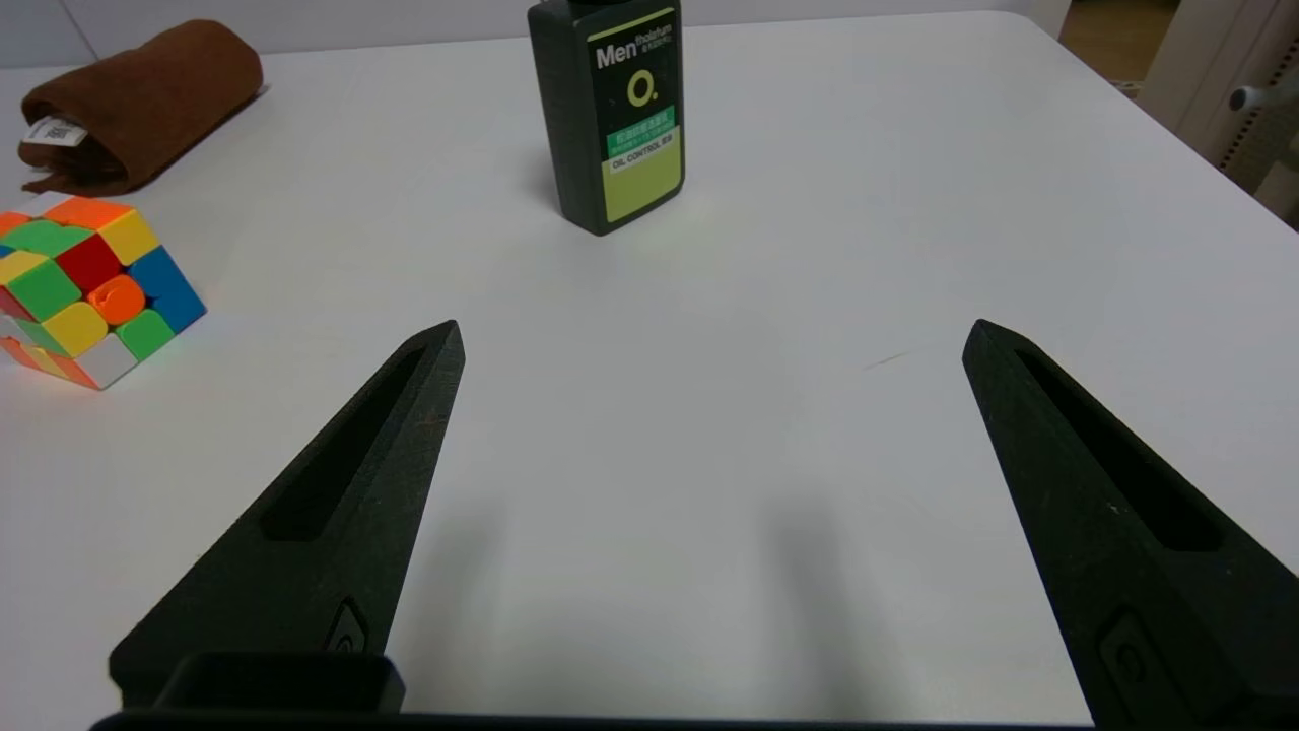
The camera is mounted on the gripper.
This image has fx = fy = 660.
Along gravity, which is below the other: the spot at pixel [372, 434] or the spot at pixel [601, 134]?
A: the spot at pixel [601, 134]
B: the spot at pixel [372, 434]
A: the spot at pixel [601, 134]
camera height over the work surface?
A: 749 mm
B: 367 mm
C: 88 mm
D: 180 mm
D: 180 mm
